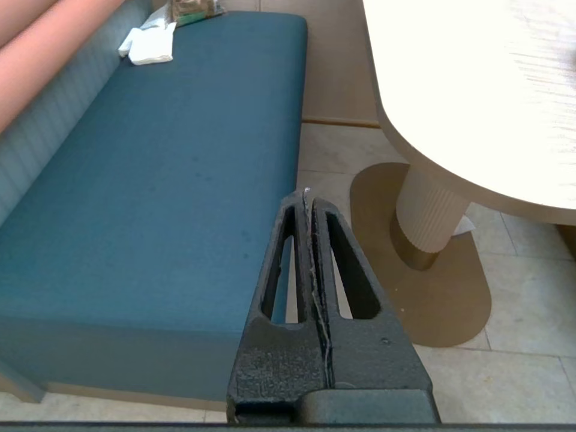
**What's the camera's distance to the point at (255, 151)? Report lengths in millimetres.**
It's 851 millimetres away.

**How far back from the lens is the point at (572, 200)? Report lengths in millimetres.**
356 millimetres from the camera.

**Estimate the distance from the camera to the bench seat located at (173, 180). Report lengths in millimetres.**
It's about 780 millimetres away.

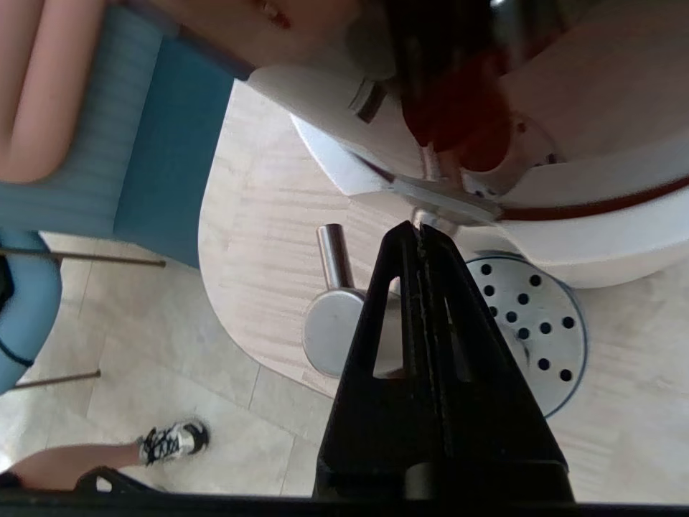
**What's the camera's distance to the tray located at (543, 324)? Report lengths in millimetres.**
It's 299 millimetres away.

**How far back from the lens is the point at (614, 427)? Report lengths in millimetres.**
312 millimetres from the camera.

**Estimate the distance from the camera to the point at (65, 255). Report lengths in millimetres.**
It's about 1457 millimetres away.

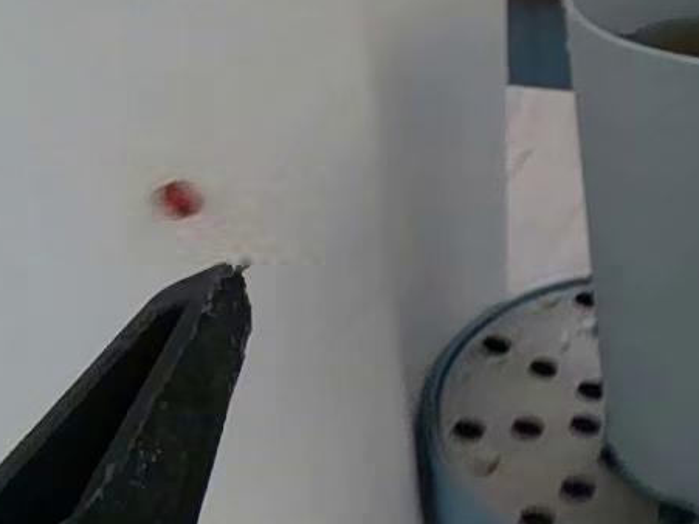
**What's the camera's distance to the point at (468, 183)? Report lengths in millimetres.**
It's 260 millimetres away.

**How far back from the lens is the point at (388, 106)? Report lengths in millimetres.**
214 millimetres from the camera.

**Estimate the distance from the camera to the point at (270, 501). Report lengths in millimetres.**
It's about 248 millimetres away.

